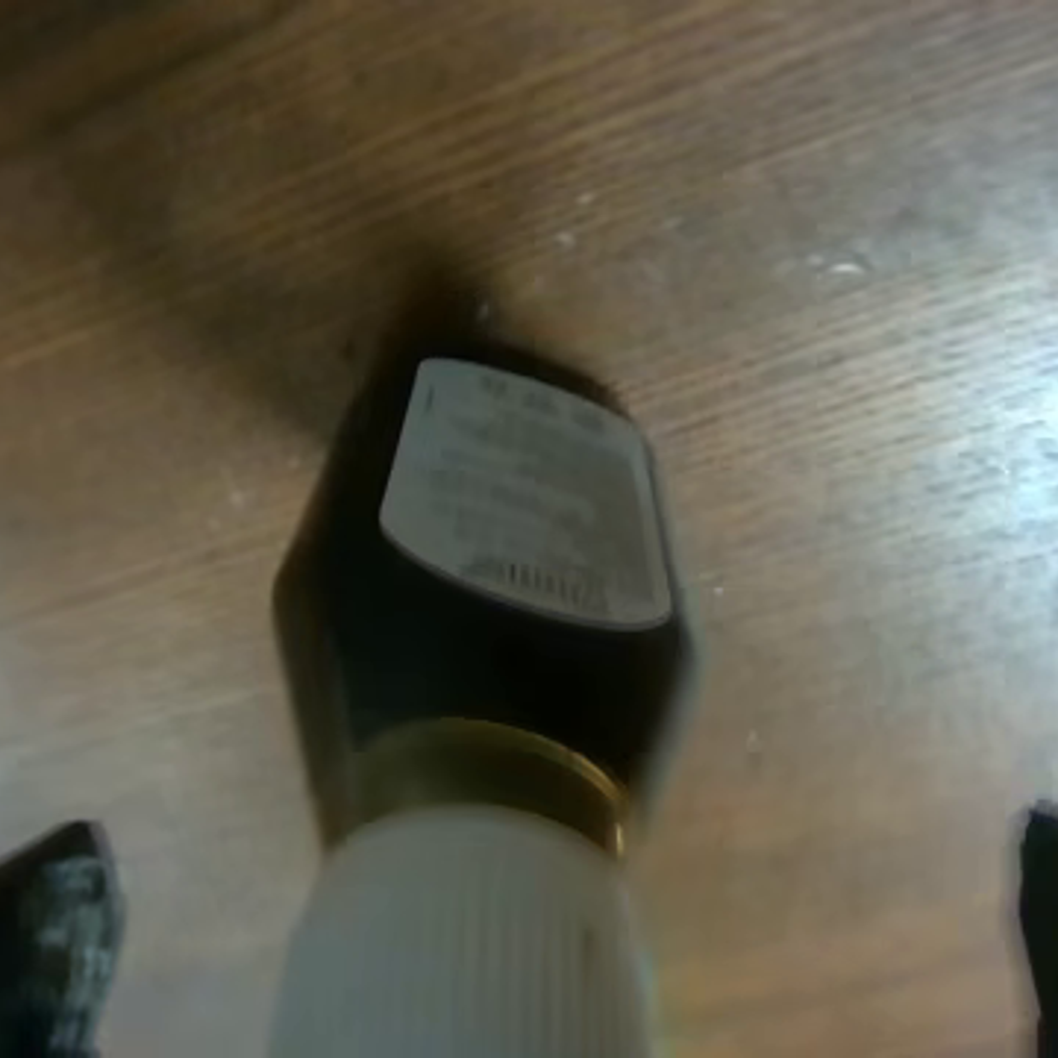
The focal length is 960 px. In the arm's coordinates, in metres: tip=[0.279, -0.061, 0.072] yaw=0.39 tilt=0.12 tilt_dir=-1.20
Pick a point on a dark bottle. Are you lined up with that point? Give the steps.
Dark bottle: pixel (480, 603)
Where the gripper would land: (530, 476)
Error right in the picture: about -0.005 m
Error up in the picture: about 0.023 m (measured parallel to the ground, though from here the point appears below the landing spot)
Picture right, in the arm's axes = (cos(yaw), sin(yaw)) = (cos(0.39), sin(0.39)) = (0.925, 0.380)
Picture up, in the arm's axes = (-sin(yaw), cos(yaw)) = (-0.380, 0.925)
Move = error right * picture right + error up * picture up = -0.005 * (0.925, 0.380) + 0.023 * (-0.380, 0.925) = (-0.013, 0.019) m
Target = tip + move = (0.279, -0.061) + (-0.013, 0.019) = (0.266, -0.042) m
Length of the move = sqrt((-0.013)^2 + 0.019^2) = 0.023 m
Lined up (within 0.02 m)? 0.023 >= 0.02, so no
